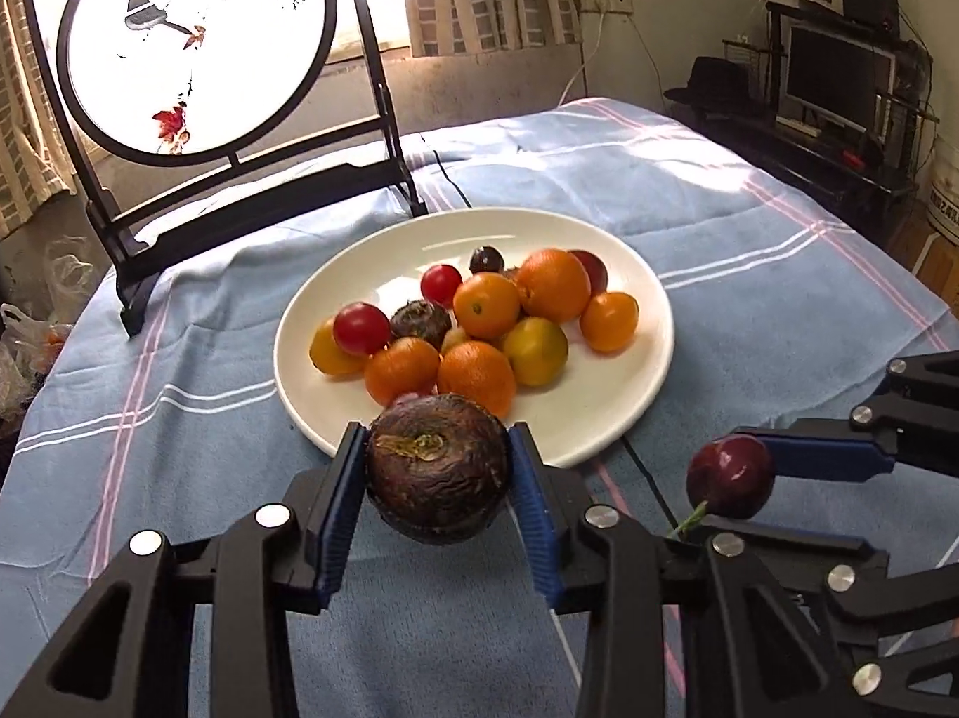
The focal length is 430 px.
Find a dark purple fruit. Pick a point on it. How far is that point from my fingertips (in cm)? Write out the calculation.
Where the fingertips would meet: at (435, 441), depth ≈ 13.1 cm
Dark purple fruit: at (435, 451), depth ≈ 10.4 cm
Ahead = object depth − fingertip depth = 10.4 − 13.1 = -2.7 cm
Right of the fingertips ≈ 0.0 cm
Down from the fingertips ≈ -0.4 cm
Total distance = √(ahead² + right² + down²) = √((-2.7)² + 0.0² + (-0.4)²) = 2.7 cm
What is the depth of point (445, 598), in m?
0.166
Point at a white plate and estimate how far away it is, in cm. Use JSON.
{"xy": [600, 394], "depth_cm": 23.0}
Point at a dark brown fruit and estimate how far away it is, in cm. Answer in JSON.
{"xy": [420, 318], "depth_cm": 27.3}
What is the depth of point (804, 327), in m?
0.236
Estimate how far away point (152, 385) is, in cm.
30.6
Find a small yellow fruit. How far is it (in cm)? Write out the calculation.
Position in the image: (537, 347)
Edges: (522, 319), (552, 380)
Apparent size = √((552 − 522)² + (380 − 319)²) = 68 px
Physical size ≈ 3.8 cm
Depth = focal length × physical size / apparent size = 430 × 3.8 / 68 = 24.0 cm
